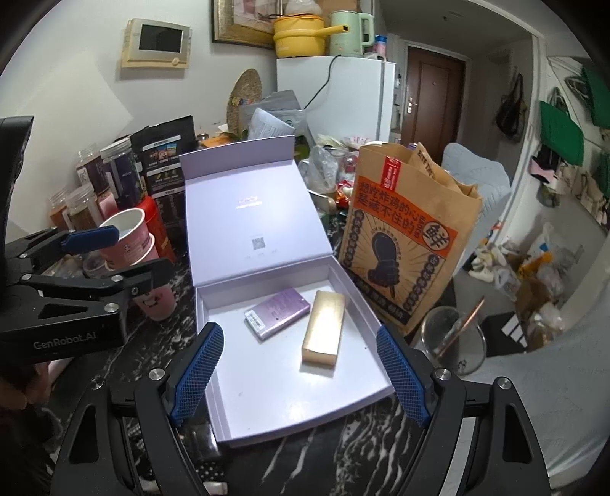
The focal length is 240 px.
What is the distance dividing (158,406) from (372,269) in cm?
30.2

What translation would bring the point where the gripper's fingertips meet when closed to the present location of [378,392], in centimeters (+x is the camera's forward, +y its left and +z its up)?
(8.2, -8.1, -10.2)

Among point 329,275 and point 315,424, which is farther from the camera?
point 329,275

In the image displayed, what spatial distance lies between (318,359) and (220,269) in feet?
0.620

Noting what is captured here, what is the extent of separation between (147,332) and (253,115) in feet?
1.894

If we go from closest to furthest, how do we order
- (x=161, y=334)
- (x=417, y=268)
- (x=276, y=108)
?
(x=417, y=268), (x=161, y=334), (x=276, y=108)

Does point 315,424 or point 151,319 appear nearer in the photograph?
point 315,424

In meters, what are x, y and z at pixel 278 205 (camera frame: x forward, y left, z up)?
(0.394, 0.038, 0.095)

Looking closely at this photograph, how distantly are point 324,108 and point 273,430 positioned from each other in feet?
3.427

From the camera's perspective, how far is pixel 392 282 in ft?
0.968

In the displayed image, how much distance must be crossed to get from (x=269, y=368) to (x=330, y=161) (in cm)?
42.5

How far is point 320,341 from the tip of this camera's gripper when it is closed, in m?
0.162

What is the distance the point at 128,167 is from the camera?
283 millimetres

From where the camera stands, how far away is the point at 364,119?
819 millimetres

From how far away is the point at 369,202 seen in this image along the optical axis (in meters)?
0.275

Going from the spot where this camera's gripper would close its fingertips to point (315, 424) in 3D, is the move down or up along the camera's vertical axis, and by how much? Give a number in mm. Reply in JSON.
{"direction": "down", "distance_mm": 147}

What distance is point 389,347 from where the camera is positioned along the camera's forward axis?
3.87 inches

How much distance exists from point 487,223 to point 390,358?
505 millimetres

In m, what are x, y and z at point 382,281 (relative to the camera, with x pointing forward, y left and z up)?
(0.308, -0.113, -0.028)

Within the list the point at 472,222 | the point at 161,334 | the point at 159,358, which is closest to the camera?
the point at 472,222

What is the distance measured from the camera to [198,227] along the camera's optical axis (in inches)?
14.09

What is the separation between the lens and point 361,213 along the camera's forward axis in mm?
292

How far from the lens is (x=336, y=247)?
472 mm

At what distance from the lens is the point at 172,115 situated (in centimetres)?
51.1

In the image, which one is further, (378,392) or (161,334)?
(161,334)

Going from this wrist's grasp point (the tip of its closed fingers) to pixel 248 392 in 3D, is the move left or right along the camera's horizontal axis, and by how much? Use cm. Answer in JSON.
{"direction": "left", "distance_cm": 6.8}

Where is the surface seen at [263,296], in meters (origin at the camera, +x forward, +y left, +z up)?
(0.378, 0.060, -0.059)
